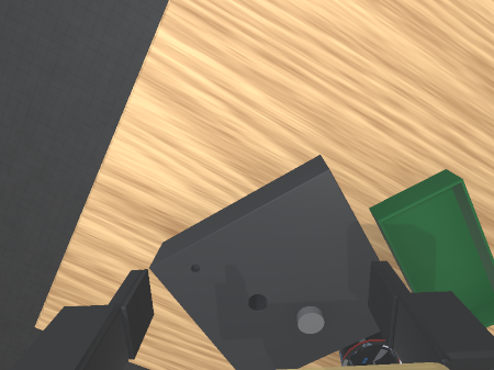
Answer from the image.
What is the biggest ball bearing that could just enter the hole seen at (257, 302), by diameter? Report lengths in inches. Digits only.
0.6

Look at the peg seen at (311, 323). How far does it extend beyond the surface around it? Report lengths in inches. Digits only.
0.3

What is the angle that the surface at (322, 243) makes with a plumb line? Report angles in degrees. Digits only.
90

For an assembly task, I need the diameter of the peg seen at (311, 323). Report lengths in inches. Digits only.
0.7

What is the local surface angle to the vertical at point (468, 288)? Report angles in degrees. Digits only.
90

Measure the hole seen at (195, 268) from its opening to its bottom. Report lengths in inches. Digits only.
0.2

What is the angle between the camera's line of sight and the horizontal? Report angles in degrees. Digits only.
69

